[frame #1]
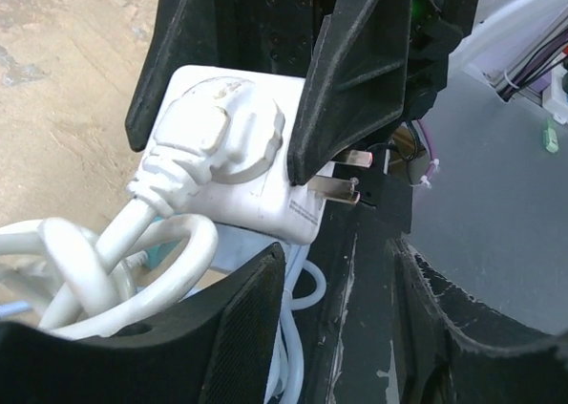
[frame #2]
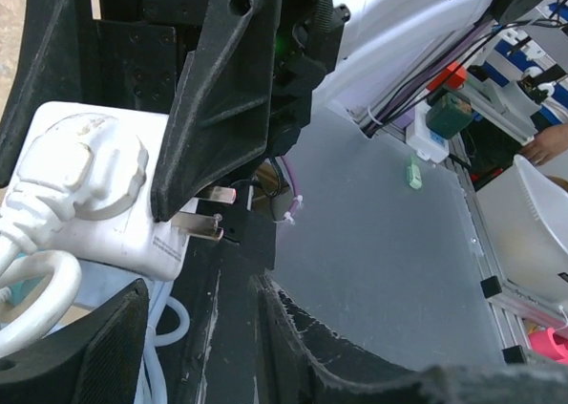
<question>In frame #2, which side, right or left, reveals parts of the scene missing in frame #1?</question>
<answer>right</answer>
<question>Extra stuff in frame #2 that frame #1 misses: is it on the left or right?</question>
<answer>right</answer>
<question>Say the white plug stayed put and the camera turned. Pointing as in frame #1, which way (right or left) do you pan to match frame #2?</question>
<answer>right</answer>
